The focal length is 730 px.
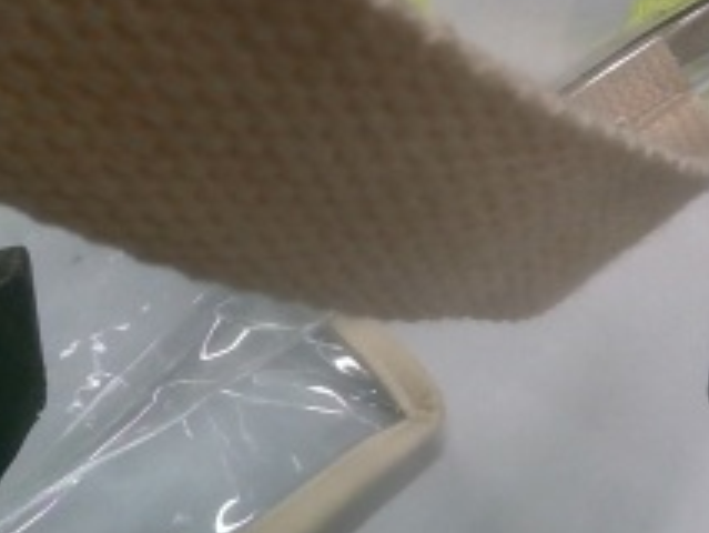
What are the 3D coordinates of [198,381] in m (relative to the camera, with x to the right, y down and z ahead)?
(-0.039, 0.028, 0.177)

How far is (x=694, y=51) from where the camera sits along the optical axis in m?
0.133

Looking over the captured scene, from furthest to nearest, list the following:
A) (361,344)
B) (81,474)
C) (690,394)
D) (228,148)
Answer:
(690,394), (361,344), (81,474), (228,148)

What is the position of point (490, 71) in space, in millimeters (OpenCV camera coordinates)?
(8, -11, 43)

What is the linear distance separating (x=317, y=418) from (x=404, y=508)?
0.028 metres

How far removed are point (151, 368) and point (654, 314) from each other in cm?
16.0

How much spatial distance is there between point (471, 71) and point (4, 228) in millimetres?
197

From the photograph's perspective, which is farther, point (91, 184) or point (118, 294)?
point (118, 294)

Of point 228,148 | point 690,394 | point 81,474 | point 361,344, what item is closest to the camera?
point 228,148

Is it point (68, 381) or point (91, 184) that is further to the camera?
point (68, 381)

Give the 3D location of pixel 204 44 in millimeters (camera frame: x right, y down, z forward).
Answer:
(-8, -12, 38)

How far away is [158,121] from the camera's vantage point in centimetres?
4.2

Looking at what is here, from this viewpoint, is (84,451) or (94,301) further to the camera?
(94,301)

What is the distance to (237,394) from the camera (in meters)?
0.177

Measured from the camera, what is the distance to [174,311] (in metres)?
0.192

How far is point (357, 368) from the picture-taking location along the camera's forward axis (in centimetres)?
18.8

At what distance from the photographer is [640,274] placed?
255mm

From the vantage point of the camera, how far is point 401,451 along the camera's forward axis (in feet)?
0.555

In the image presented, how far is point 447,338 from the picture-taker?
213mm

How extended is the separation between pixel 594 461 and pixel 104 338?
0.425 feet

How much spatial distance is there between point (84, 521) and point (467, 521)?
85 millimetres

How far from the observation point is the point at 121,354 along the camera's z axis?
181mm

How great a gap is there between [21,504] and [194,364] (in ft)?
0.164
